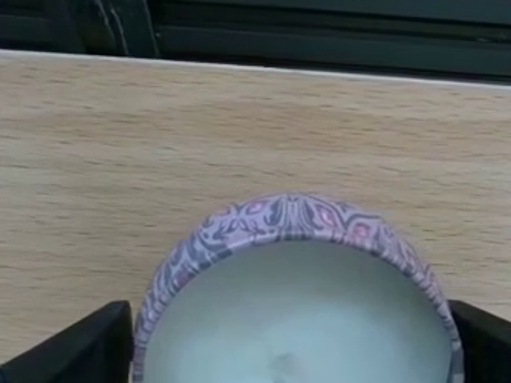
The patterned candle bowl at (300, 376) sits 1.7 cm from the gripper's fingertips.
